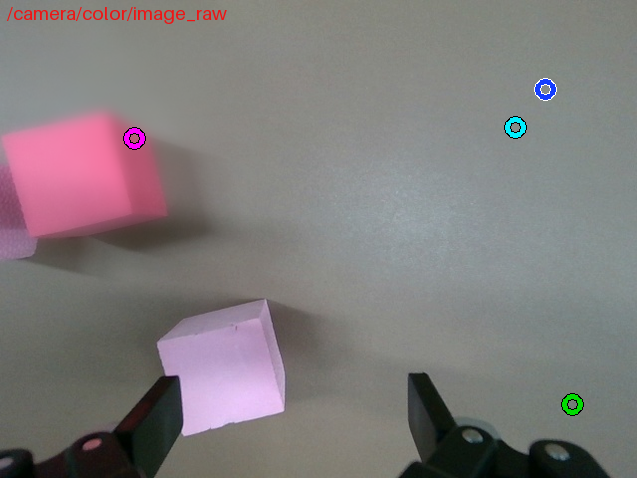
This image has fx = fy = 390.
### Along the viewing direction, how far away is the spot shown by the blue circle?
roughly 293 millimetres

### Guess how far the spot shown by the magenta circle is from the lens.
roughly 247 millimetres

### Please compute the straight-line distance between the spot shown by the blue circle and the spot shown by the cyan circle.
roughly 38 millimetres

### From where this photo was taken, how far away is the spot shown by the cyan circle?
roughly 293 millimetres

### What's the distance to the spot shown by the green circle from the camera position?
roughly 306 millimetres

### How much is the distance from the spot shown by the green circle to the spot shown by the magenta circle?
roughly 383 millimetres

